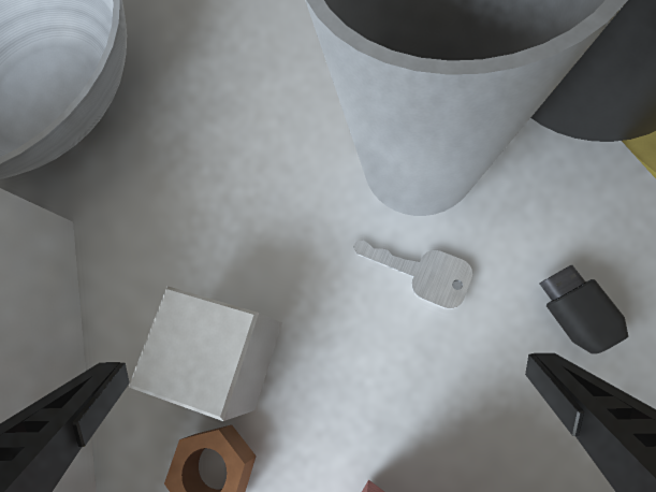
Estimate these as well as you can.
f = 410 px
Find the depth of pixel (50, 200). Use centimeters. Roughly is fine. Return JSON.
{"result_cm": 20}
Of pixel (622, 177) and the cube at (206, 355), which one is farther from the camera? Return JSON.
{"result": "pixel (622, 177)"}
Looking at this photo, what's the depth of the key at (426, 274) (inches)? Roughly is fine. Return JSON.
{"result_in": 6}
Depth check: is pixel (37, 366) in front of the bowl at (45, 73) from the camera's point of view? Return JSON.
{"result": true}
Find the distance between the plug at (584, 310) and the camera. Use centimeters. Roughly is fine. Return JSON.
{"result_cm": 14}
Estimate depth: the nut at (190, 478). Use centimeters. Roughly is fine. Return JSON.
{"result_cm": 15}
